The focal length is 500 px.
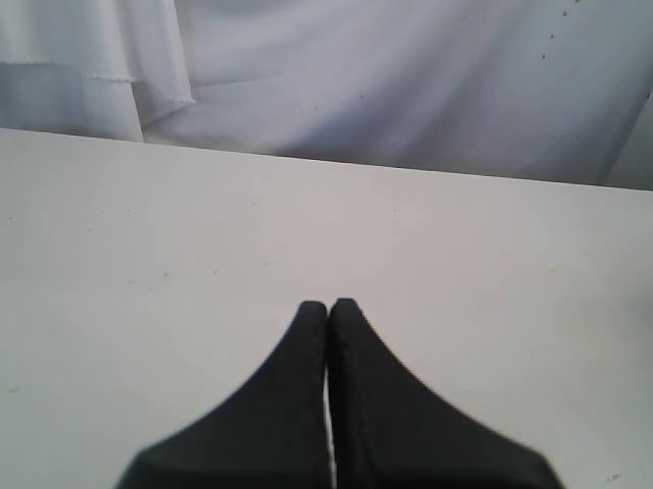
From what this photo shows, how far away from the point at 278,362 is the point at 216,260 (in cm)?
40.4

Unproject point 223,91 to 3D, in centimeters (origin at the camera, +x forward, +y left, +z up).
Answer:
(82.0, 16.4, 21.3)

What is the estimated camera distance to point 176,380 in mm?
352

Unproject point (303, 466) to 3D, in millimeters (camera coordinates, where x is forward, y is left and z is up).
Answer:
(53, 2, -25)

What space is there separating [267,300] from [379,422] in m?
0.37

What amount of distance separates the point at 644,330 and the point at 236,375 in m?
0.35

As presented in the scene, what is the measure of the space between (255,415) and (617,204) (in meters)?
0.70

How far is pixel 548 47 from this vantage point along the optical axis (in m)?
0.78

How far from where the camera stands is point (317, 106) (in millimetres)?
826

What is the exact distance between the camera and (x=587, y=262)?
523 millimetres

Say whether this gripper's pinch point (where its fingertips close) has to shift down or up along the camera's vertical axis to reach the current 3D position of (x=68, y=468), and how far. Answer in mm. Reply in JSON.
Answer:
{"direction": "down", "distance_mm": 110}

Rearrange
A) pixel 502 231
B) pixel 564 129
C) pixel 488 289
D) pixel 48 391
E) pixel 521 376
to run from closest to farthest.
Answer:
1. pixel 48 391
2. pixel 521 376
3. pixel 488 289
4. pixel 502 231
5. pixel 564 129

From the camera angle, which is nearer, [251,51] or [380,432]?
[380,432]

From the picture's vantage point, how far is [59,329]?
38.7 centimetres

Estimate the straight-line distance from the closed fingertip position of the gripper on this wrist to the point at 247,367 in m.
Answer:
0.26

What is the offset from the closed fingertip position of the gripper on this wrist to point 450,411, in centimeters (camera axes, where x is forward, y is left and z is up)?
(-4.8, -1.6, 0.5)

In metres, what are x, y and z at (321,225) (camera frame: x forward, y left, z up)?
(0.548, 0.003, -0.004)

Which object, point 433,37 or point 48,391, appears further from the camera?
point 433,37

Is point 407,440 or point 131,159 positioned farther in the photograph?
point 131,159

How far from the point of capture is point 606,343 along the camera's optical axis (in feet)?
1.37

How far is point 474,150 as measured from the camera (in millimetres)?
873

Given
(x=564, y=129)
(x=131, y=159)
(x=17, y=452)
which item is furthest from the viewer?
(x=564, y=129)

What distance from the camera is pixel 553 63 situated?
79.4 cm

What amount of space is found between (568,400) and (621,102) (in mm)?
640

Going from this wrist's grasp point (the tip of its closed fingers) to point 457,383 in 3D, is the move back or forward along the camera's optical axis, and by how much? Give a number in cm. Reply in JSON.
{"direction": "forward", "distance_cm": 24.8}

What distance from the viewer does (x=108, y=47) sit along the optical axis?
28.75 inches

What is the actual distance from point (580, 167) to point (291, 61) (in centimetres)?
53.2
